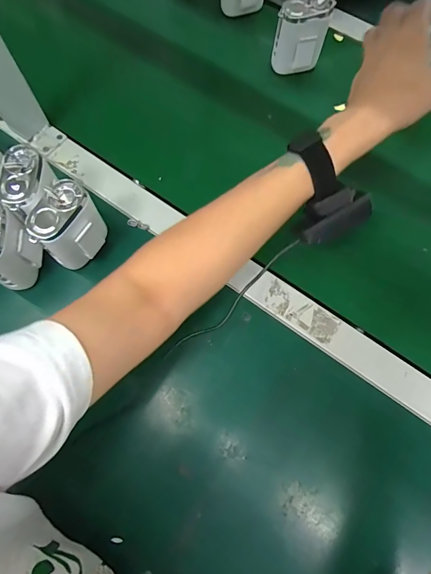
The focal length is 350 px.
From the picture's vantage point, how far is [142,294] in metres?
0.282

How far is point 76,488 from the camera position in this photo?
1.023 ft

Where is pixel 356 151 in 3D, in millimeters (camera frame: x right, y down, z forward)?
(121, -117, 299)

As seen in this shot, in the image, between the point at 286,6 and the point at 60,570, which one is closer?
the point at 60,570

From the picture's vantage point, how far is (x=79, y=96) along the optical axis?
18.89 inches

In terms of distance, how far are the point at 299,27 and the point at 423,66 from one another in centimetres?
23.4

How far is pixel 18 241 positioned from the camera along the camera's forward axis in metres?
0.343

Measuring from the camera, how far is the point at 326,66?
529mm

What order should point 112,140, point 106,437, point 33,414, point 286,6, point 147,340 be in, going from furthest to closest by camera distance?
point 112,140
point 286,6
point 106,437
point 147,340
point 33,414

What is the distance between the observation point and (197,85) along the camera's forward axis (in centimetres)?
62.6

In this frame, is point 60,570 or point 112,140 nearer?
point 60,570

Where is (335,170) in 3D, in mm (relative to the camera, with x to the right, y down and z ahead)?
(104, -101, 301)

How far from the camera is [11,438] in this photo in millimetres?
184

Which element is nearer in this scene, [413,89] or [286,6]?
[413,89]

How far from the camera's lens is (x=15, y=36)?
36.9 cm

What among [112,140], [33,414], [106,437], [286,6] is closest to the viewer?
[33,414]

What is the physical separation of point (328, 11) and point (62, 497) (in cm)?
62.9

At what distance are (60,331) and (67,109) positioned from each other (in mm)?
387

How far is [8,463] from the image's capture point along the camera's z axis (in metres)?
0.182

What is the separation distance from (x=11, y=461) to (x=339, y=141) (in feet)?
1.054

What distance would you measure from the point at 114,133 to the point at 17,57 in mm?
183

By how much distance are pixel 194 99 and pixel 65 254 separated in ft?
1.421

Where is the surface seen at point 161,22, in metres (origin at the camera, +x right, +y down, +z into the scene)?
(-0.087, -0.426, 0.559)
